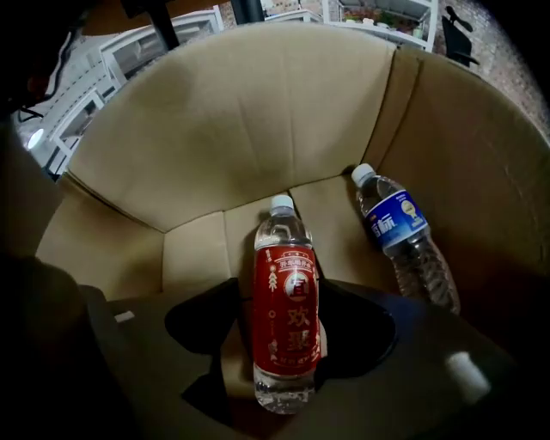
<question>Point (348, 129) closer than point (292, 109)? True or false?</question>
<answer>False</answer>
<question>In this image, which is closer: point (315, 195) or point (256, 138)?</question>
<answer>Point (256, 138) is closer.</answer>
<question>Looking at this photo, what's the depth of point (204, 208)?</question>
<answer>Its depth is about 19.2 cm.</answer>
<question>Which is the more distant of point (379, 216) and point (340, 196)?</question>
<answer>Point (340, 196) is further away.</answer>
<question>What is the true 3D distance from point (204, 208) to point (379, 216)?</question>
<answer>I'd say 24.2 cm.</answer>
